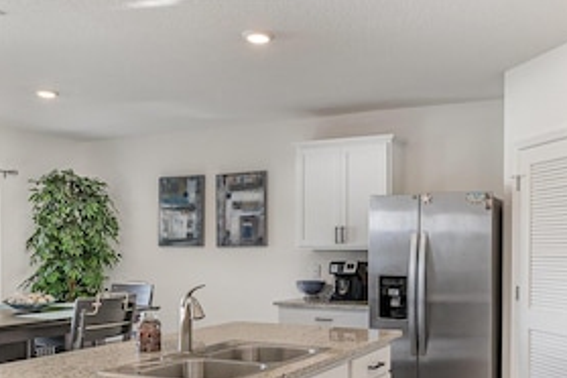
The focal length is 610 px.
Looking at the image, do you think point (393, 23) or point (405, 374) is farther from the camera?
point (405, 374)

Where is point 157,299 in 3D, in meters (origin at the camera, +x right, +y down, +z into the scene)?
(-1.28, 1.17, 6.42)

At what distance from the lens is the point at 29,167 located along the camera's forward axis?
21.0ft

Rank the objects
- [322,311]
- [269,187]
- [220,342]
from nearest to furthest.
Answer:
[220,342], [322,311], [269,187]

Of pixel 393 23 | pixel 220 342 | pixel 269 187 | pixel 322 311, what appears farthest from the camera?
pixel 269 187

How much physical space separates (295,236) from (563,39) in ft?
9.14

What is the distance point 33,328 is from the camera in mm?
3669

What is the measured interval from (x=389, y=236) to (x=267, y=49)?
156 centimetres

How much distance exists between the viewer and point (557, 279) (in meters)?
3.36

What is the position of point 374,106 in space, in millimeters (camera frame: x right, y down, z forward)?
(784, -672, 5117)

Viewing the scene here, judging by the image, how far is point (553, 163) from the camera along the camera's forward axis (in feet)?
11.4

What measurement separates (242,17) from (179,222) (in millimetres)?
3368

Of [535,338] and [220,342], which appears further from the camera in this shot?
[535,338]

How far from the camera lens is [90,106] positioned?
5.30 meters

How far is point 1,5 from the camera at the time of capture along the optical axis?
10.4 feet

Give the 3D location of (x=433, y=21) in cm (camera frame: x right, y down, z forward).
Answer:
(79, -86, 318)

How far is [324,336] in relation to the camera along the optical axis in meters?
2.94

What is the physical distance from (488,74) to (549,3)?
1197mm

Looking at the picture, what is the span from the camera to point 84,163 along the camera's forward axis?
22.6 feet

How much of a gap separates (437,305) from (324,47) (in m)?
1.87

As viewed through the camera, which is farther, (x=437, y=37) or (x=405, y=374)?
(x=405, y=374)

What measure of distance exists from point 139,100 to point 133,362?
3.11 meters

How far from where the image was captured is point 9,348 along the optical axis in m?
4.09
